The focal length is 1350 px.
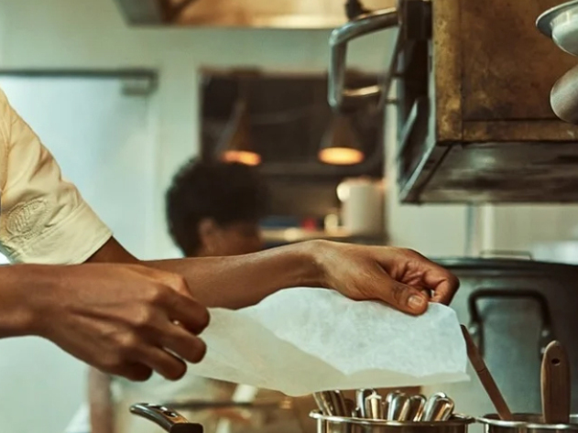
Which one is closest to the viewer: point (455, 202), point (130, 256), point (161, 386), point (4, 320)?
point (4, 320)

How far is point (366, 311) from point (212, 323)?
145 millimetres

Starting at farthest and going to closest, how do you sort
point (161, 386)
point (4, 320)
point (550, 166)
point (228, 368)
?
point (161, 386)
point (550, 166)
point (228, 368)
point (4, 320)

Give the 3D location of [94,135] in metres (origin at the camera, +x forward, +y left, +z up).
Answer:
(5.90, 0.86, 0.36)

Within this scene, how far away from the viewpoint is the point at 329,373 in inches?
44.7

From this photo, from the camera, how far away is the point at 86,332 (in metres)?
0.91

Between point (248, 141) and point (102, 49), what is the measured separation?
2.68ft

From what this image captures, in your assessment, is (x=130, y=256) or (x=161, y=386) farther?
(x=161, y=386)

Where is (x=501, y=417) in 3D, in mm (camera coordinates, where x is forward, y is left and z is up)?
(1524, -230, -219)

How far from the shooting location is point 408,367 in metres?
1.12

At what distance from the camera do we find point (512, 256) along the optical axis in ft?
9.54

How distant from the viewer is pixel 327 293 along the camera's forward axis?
121cm

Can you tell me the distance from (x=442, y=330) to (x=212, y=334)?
0.64ft

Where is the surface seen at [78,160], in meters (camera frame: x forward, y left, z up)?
(5.89, 0.93, 0.25)

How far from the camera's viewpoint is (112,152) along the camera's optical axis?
590cm

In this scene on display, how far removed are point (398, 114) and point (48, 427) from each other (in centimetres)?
318

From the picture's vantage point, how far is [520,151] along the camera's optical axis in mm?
1949

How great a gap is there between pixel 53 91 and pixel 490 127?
14.1ft

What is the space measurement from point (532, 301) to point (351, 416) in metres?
0.92

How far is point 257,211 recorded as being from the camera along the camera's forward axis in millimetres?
4007

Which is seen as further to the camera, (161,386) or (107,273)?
(161,386)

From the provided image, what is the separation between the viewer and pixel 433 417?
158 cm

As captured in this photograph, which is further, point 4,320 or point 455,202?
point 455,202
